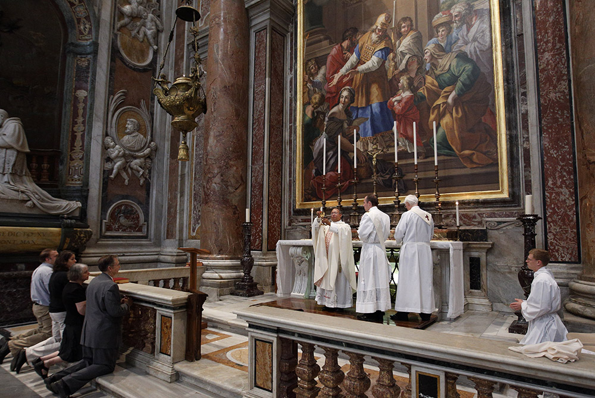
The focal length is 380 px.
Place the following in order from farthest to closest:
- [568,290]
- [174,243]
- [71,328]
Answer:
[174,243], [568,290], [71,328]

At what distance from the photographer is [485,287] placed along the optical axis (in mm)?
5738

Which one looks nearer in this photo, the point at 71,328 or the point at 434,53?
the point at 71,328

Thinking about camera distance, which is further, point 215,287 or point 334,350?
point 215,287

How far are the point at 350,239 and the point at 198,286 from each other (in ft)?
11.6

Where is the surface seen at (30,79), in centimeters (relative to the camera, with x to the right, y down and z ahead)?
(-596, -267, 839)

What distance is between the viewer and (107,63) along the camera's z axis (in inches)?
348

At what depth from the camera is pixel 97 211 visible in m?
8.47

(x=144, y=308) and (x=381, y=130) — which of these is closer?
(x=144, y=308)

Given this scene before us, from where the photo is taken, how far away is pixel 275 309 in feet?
10.1

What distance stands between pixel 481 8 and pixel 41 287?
25.6ft

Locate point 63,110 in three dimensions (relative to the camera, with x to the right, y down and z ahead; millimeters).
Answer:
(-5263, -1991, 8461)

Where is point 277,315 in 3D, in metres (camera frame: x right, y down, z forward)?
(-0.15, 0.87, 2.80)

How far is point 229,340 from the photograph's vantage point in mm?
4875

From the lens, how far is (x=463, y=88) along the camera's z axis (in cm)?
637

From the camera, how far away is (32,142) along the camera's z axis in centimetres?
822

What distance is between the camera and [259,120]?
8.51 m

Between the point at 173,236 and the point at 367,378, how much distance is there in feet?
27.0

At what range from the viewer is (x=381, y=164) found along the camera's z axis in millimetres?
7164

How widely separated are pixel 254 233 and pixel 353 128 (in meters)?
3.07

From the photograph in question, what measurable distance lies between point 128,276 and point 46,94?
5073 millimetres

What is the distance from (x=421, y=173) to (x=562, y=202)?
2113 millimetres

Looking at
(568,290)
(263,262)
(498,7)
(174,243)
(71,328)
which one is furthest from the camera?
(174,243)
